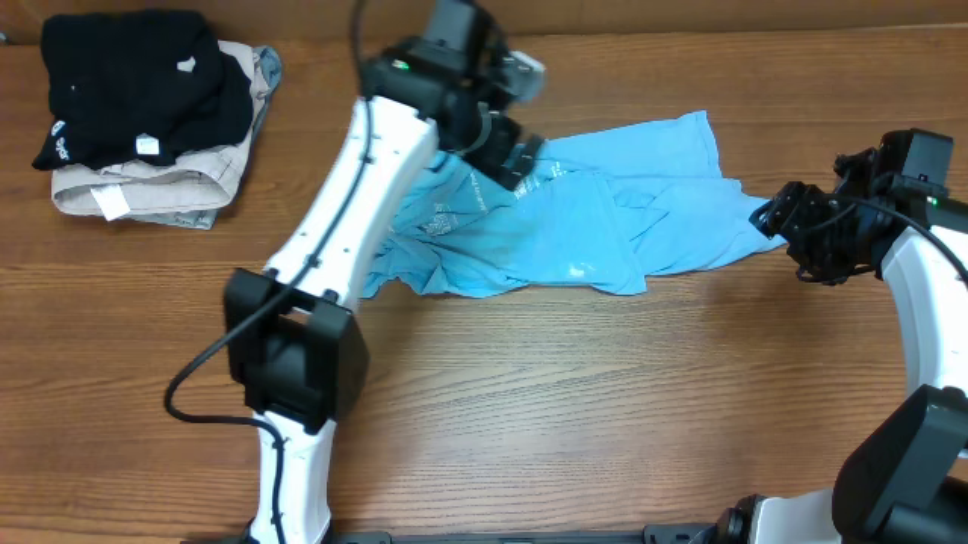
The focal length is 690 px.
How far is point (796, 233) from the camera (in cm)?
73.9
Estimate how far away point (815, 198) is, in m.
0.742
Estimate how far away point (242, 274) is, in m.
0.487
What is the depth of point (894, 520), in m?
0.444
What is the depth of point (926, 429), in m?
0.421
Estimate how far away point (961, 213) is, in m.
0.570
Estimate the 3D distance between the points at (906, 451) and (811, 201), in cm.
37.5
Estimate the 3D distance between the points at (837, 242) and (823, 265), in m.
0.062
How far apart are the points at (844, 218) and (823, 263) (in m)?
0.073
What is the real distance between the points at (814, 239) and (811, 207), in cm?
3.8
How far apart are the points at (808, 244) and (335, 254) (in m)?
0.512
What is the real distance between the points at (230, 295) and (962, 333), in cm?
50.6
